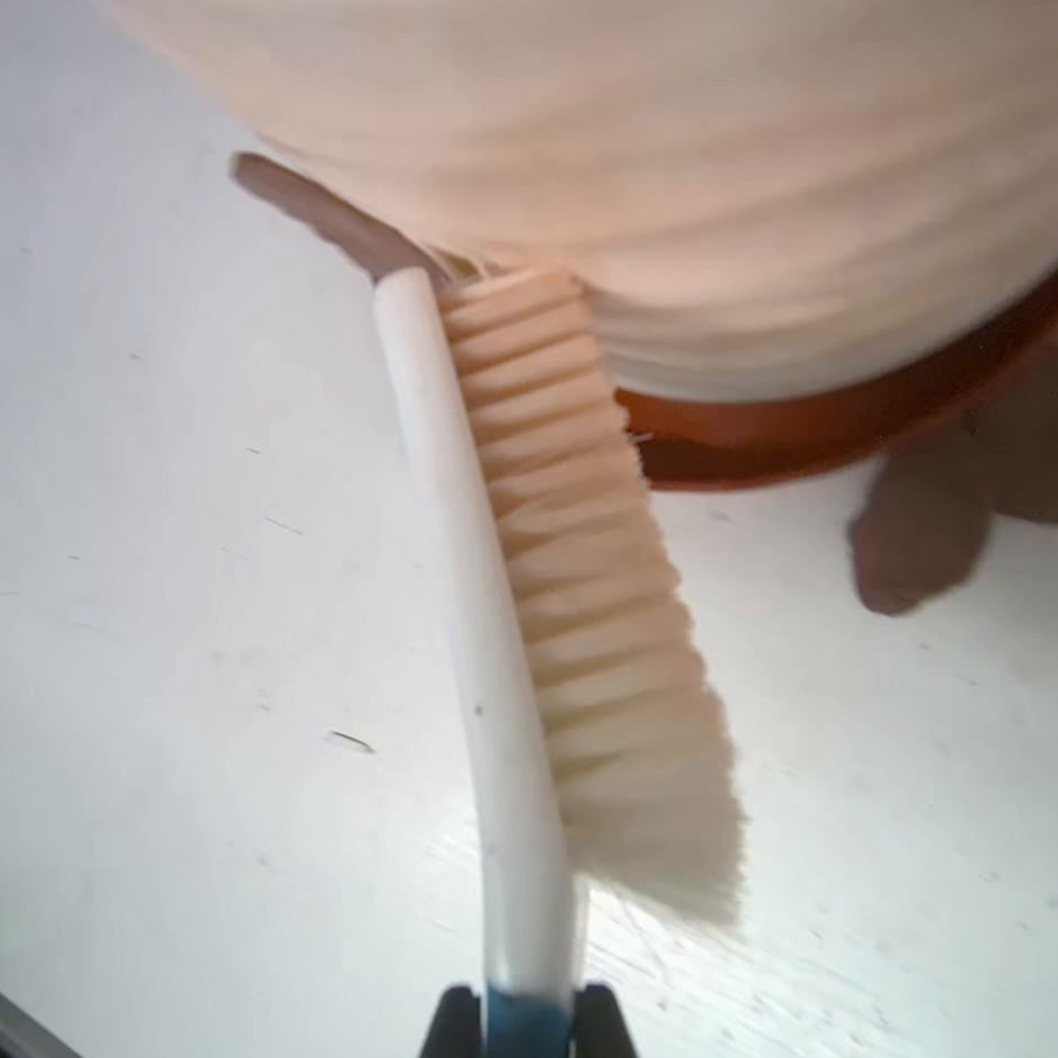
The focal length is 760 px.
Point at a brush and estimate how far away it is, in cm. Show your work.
Pixel: (592, 715)
Edge pixels: (472, 773), (727, 745)
Apparent span = sqrt((727 - 472)**2 + (773 - 745)**2) = 257 px
True span ~ 2.9 cm
Depth = focal length * true span / apparent span = 760 * 2.9 / 257 = 8.6 cm
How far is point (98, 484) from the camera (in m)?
0.29
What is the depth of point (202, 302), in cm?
27.1
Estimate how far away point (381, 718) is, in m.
0.25
